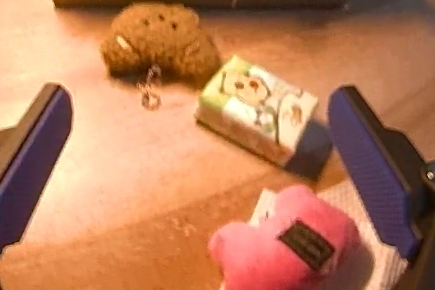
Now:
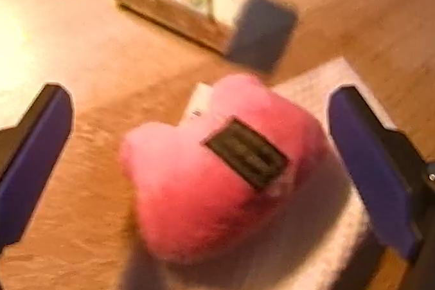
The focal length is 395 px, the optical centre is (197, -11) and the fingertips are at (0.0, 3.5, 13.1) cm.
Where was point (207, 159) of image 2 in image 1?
[280, 248]
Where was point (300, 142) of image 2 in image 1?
[342, 237]
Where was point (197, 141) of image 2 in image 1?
[272, 236]
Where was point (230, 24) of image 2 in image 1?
[291, 145]
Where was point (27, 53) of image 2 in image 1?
[122, 158]
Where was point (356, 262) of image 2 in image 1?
out of view
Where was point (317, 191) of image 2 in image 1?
[352, 270]
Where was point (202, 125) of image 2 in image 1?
[274, 224]
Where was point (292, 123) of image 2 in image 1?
[336, 223]
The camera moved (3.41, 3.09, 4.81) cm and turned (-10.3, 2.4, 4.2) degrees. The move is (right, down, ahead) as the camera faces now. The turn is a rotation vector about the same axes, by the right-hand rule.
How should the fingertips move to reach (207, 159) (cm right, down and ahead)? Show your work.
In image 1: (280, 248)
Lens distortion: too large to triangulate
Depth ≈ 11.4 cm
Right of the camera ≈ 0.3 cm
Down from the camera ≈ 5.2 cm
From the fingertips = (right, down, depth) - fingertips = (0.3, 5.2, 11.4) - (0.0, 3.5, 13.1) = (0.3, 1.7, -1.7) cm
Between the fingers? maybe
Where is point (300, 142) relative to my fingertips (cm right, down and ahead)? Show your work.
In image 1: (342, 237)
Lens distortion: too large to triangulate
Depth ≈ 12.3 cm
Right of the camera ≈ 3.5 cm
Down from the camera ≈ 5.2 cm
From the fingertips = (right, down, depth) - fingertips = (3.5, 5.2, 12.3) - (0.0, 3.5, 13.1) = (3.5, 1.7, -0.8) cm
Between the fingers? maybe
